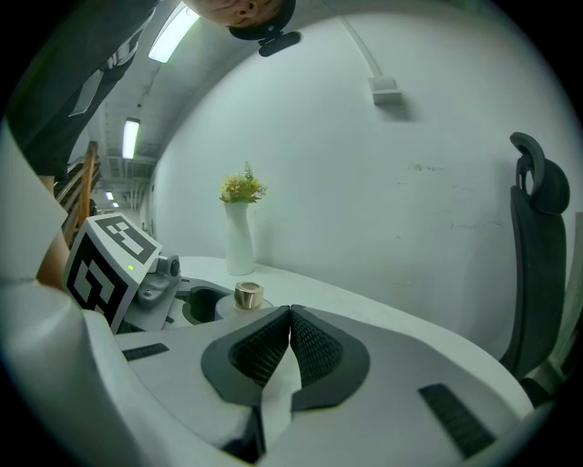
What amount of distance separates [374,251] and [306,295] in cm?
21.2

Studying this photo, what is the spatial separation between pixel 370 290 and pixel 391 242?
146mm

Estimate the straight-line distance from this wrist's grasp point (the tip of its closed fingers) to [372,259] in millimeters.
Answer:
322

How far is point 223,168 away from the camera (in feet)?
2.114

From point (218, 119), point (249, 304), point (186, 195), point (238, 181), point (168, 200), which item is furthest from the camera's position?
point (168, 200)

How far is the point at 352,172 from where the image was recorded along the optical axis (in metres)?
0.349

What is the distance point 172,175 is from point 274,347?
6.198ft

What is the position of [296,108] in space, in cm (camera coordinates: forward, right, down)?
(41.5, 1.8, -47.4)

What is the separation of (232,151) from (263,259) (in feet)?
1.804

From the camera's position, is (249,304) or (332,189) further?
(332,189)

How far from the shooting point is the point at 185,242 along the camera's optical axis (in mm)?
992

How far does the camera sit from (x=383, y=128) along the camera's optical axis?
0.288m

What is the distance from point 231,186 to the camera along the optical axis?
0.368 meters

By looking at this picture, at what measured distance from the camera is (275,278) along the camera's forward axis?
395 millimetres

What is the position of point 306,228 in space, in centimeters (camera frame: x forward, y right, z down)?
(43.0, 4.6, -1.5)

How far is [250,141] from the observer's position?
21.12 inches

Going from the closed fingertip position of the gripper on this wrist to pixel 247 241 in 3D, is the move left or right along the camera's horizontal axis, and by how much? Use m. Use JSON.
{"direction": "left", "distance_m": 0.133}

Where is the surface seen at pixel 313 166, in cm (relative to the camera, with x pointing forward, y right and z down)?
(40.3, 6.9, -20.9)

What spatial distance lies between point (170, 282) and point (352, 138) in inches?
19.72

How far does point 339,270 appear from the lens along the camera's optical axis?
385 mm

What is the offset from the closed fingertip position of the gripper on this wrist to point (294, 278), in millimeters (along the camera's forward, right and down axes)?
(285, 15, 80)

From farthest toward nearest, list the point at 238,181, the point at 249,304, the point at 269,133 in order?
the point at 269,133 → the point at 238,181 → the point at 249,304

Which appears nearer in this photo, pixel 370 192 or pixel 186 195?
pixel 370 192

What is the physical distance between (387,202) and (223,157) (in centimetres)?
77.5

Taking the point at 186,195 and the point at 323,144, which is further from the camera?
the point at 186,195

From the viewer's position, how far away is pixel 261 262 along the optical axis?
0.534 m

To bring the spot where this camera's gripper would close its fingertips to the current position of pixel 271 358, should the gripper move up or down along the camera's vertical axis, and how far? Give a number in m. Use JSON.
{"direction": "down", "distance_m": 0.034}
